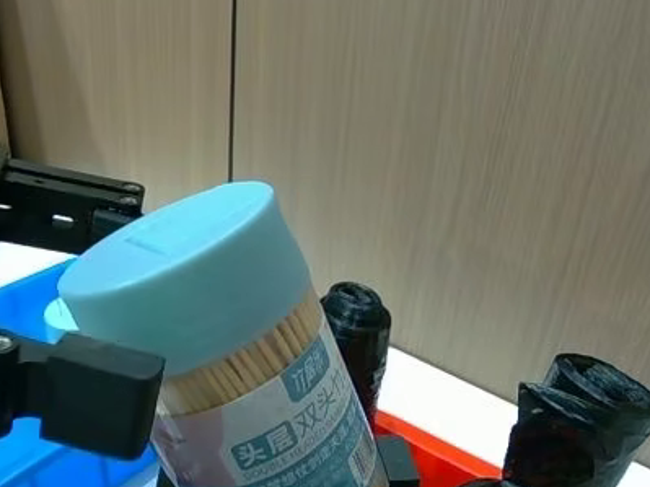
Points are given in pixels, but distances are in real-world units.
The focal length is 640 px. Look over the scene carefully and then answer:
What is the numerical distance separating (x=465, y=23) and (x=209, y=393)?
1.309 ft

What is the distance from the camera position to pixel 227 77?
59.1 cm

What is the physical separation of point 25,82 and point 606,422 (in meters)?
0.766

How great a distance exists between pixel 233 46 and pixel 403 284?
26.0cm

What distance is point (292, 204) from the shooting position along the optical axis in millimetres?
591

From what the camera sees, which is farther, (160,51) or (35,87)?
(35,87)

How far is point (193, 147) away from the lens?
647 mm

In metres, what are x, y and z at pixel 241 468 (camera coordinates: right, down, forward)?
(-0.016, 0.043, 0.121)

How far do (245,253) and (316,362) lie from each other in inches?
1.17

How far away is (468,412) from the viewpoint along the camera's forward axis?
0.516 metres

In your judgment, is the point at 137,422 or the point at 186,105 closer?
the point at 137,422

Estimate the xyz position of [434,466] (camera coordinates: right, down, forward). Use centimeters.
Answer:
(6.3, 13.0, 37.3)

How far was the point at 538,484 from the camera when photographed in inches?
11.49

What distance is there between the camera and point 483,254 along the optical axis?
49.8 centimetres

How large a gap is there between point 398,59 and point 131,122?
0.337 meters

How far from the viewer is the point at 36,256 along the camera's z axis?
0.667 meters

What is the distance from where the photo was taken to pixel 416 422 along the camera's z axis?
19.75 inches

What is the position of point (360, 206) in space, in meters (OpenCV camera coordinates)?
(0.029, -0.031, 0.549)

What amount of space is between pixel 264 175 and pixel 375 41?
0.166 meters

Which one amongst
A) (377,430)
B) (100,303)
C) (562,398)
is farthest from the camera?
(377,430)

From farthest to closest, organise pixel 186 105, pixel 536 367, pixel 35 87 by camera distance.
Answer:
pixel 35 87, pixel 186 105, pixel 536 367

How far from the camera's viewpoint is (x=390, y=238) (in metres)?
0.543

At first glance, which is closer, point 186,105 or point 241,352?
point 241,352
